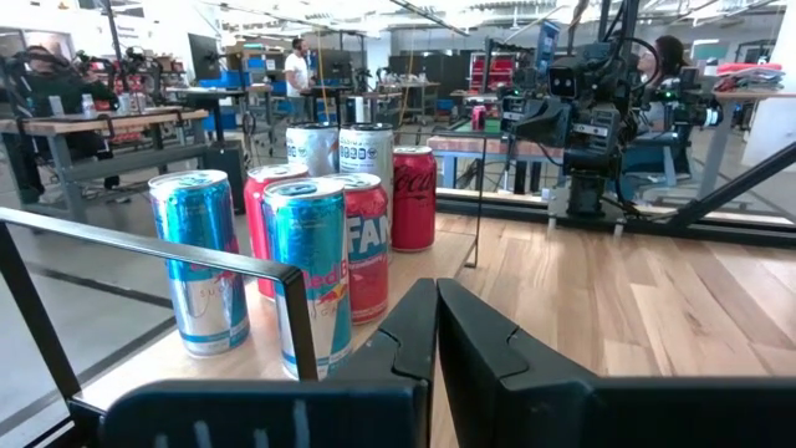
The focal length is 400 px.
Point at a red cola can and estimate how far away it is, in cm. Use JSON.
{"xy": [413, 161], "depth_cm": 46.0}
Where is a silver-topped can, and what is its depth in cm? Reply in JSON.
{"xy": [311, 137], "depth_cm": 41.9}
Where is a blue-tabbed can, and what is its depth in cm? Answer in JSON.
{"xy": [192, 193], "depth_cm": 26.4}
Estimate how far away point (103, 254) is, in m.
2.755
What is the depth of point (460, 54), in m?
4.435
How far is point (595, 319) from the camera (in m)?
0.439
